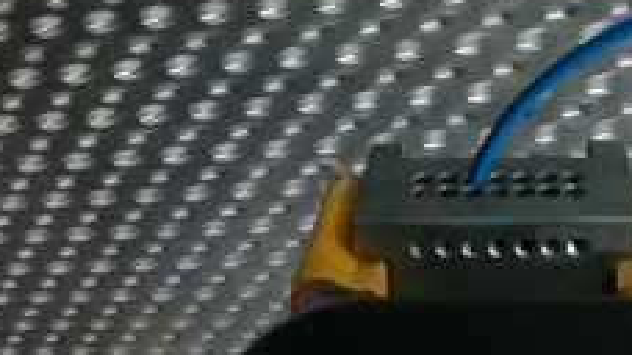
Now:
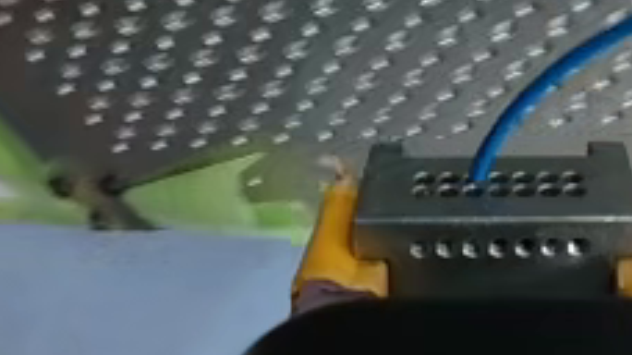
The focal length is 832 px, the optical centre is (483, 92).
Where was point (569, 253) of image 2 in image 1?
moved
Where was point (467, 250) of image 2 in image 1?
moved
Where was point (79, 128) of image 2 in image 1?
out of view
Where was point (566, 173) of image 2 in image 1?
on the gripper
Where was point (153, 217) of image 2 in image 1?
out of view
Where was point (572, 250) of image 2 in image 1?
moved
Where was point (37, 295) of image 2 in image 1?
out of view
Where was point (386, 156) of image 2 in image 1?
on the gripper
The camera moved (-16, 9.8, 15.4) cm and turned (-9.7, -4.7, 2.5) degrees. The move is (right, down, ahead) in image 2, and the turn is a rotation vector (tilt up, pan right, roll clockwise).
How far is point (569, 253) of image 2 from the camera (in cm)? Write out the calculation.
Match in image 1: it moved, so can't triangulate
Depth by eye ≈ 11.7 cm
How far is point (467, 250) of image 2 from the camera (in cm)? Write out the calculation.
Match in image 1: it moved, so can't triangulate
Depth by eye ≈ 11.7 cm
